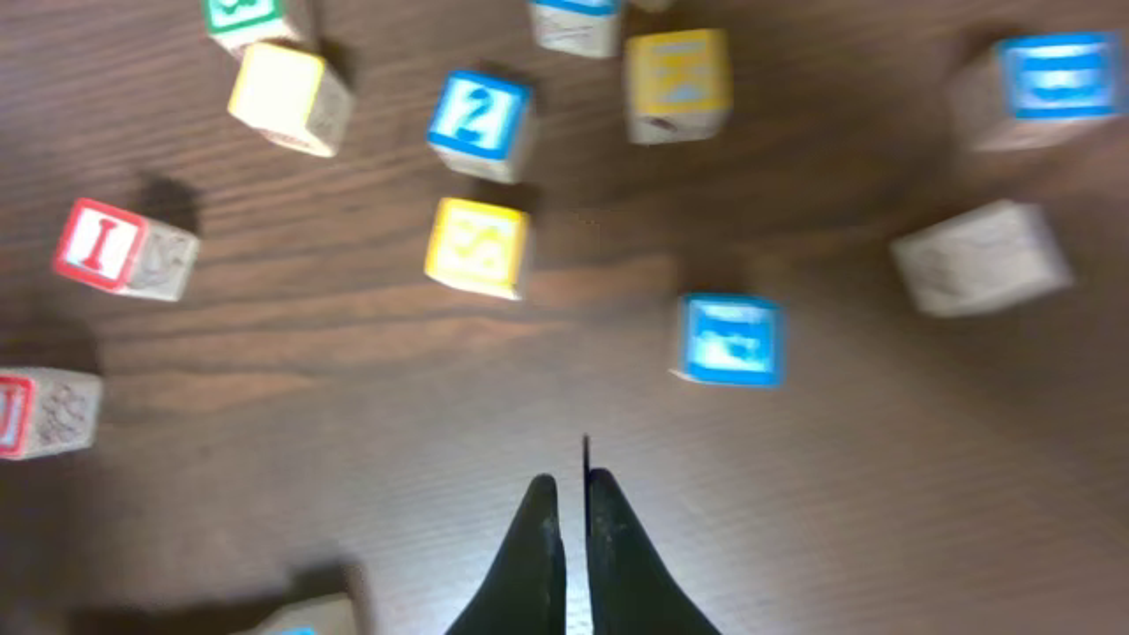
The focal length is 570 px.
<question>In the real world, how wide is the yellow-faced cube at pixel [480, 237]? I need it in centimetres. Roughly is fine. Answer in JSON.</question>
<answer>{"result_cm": 4}</answer>
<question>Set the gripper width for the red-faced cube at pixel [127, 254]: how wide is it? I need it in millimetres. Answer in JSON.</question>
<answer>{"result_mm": 30}</answer>
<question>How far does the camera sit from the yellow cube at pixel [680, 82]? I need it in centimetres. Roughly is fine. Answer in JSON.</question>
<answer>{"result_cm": 21}</answer>
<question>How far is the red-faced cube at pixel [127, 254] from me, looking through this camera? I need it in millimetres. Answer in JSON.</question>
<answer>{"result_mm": 216}</answer>
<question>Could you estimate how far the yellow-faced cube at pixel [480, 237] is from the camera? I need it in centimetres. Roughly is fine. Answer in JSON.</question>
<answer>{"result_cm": 21}</answer>
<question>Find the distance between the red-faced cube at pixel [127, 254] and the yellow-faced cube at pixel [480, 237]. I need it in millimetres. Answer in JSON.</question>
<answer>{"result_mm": 136}</answer>
